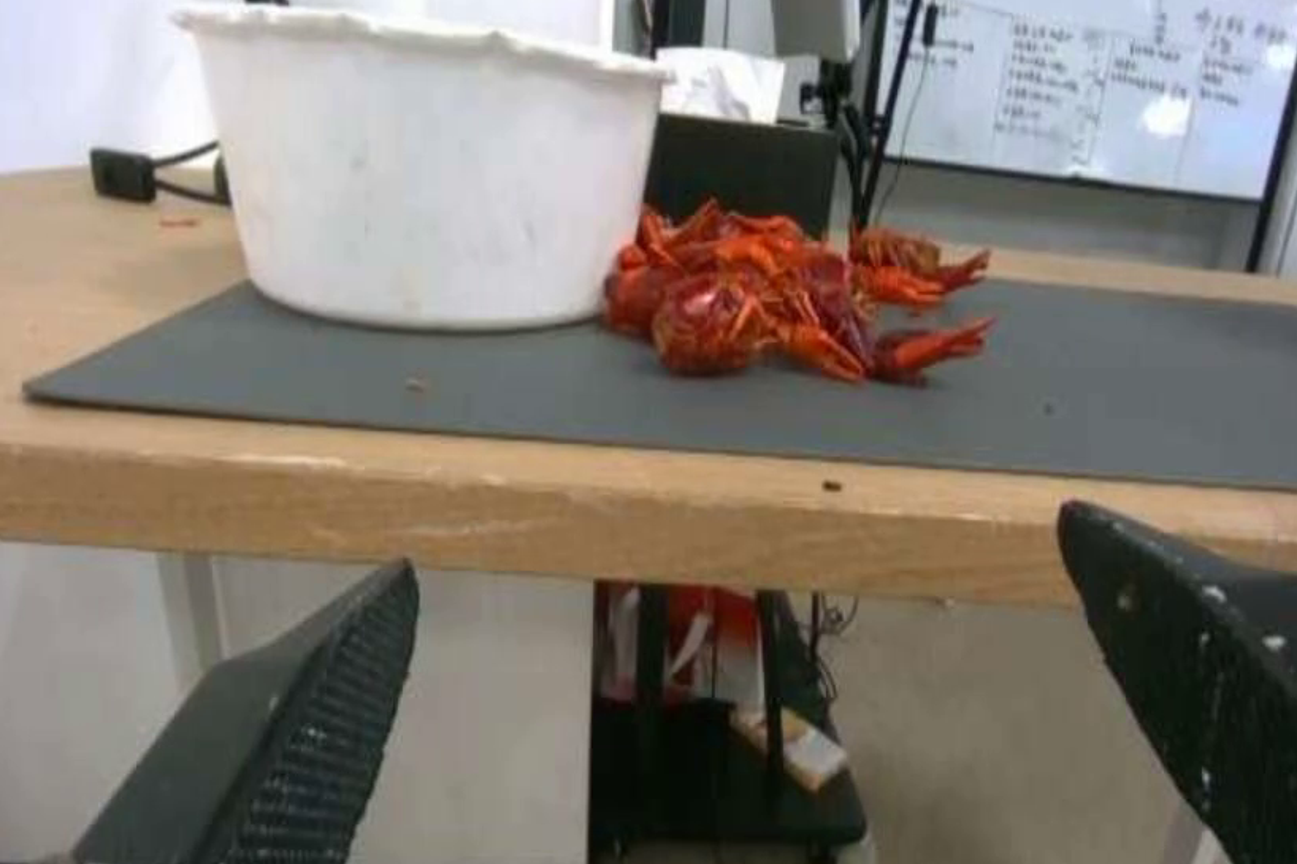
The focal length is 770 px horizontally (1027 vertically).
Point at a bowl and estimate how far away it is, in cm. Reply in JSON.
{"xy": [414, 173], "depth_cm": 29.9}
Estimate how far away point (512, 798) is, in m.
1.061
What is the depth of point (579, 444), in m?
0.239
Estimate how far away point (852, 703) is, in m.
1.577
